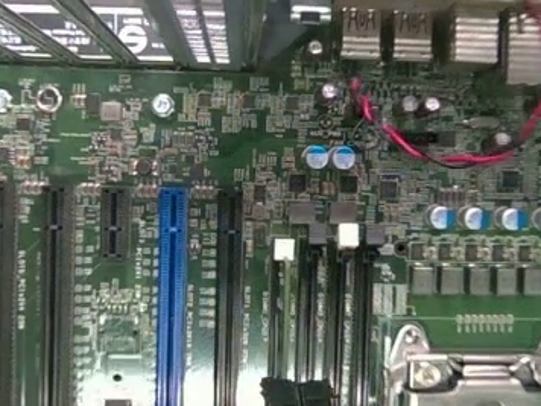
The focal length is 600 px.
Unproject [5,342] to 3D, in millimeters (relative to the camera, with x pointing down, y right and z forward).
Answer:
(50, -95, 216)

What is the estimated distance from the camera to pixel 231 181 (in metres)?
0.218

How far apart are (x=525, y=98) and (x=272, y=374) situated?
139 mm

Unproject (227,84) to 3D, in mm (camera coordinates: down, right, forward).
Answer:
(-43, -16, 217)

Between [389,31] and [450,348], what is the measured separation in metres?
0.119

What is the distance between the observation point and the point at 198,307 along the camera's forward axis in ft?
0.720

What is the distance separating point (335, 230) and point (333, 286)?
0.021 metres

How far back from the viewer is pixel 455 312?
225mm

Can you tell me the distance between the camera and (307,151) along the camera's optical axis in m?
0.213

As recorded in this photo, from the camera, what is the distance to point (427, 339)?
224 mm

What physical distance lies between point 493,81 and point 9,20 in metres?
0.153

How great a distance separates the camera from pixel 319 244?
0.663ft

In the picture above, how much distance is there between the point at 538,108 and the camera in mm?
221

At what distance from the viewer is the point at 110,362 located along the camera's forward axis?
21.9cm

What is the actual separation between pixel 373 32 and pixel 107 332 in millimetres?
142

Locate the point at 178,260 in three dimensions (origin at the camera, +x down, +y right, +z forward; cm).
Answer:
(2.0, -3.2, 21.1)

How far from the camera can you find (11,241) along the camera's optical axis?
0.703 ft

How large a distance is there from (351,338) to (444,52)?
10.7cm
